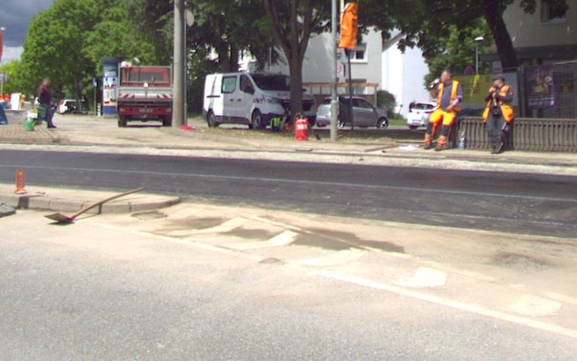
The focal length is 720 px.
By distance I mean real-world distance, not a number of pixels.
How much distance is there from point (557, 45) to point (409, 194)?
83.3 feet

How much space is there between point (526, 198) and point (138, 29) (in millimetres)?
37783

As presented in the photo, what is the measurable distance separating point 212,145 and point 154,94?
31.7 feet

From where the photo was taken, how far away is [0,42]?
21838 mm

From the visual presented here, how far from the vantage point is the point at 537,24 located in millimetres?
32308

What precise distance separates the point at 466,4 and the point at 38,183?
25.5 m

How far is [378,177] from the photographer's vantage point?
35.5 ft

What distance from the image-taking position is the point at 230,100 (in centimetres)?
2399

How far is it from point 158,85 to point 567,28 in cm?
1756

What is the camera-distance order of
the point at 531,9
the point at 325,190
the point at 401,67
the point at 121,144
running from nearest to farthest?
1. the point at 325,190
2. the point at 121,144
3. the point at 531,9
4. the point at 401,67

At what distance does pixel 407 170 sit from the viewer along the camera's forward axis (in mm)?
11614

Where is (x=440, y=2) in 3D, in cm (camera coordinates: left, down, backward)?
(-574, -654, -2703)

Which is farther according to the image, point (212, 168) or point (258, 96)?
point (258, 96)

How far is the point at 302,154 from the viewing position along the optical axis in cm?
1414

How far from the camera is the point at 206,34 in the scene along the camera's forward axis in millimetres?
41063

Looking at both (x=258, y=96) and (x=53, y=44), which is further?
(x=53, y=44)

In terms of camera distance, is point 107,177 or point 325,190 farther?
point 107,177

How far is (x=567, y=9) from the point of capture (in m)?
26.2

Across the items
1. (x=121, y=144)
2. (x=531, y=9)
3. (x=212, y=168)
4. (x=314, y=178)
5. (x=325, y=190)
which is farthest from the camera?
(x=531, y=9)

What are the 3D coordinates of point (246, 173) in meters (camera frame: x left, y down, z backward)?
(0.66, -0.11, -11.20)

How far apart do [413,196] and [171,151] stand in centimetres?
752

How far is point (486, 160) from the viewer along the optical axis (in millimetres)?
13063

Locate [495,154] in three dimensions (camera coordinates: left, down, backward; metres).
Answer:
(-3.78, -0.48, -13.62)
